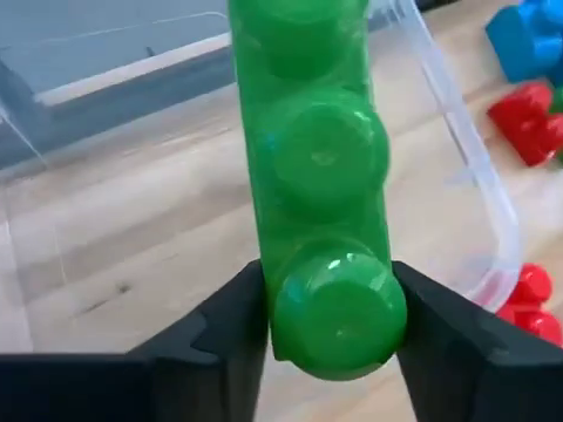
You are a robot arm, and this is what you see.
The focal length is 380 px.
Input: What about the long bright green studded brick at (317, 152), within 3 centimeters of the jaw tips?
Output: no
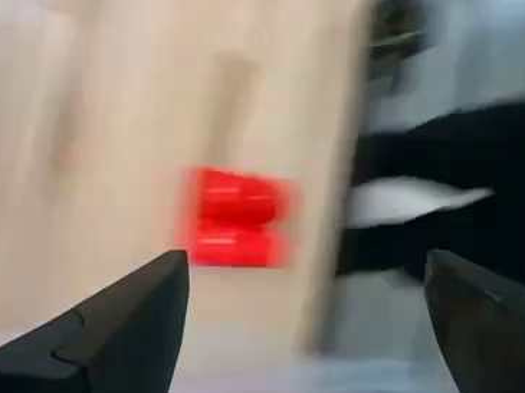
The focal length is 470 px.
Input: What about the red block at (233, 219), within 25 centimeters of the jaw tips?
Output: yes
